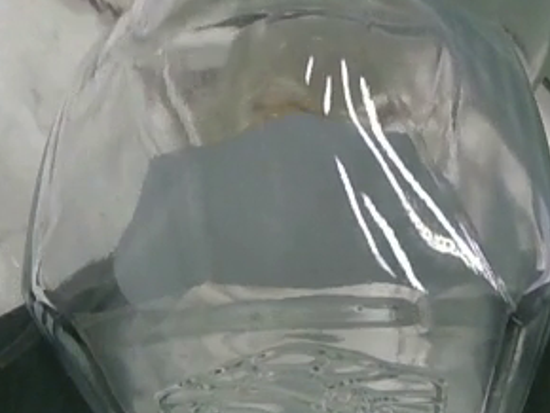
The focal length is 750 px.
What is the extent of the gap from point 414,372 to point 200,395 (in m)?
0.03

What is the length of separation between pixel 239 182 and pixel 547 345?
46mm

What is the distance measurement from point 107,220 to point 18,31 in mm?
231

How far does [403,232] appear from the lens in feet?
0.29

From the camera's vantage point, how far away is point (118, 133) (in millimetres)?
98

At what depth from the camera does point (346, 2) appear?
87mm

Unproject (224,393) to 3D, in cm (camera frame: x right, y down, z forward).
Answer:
(-0.6, 2.4, 10.0)

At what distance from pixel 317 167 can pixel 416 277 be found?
0.02 meters

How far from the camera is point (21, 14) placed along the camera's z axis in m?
0.30

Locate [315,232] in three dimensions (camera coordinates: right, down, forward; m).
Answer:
(0.005, 0.003, 0.088)

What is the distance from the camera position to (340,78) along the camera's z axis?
9.0 cm

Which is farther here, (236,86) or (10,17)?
(10,17)

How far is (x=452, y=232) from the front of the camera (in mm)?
90

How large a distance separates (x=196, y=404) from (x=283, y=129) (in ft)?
0.13

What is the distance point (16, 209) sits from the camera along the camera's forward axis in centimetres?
27.5

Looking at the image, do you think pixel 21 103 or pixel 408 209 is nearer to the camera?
pixel 408 209

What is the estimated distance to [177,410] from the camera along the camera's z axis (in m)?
0.10

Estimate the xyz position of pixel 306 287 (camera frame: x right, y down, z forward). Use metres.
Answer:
(0.004, 0.009, 0.089)

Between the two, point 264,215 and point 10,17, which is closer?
point 264,215

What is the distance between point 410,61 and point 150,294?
0.142ft

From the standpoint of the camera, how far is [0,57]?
29.5 centimetres
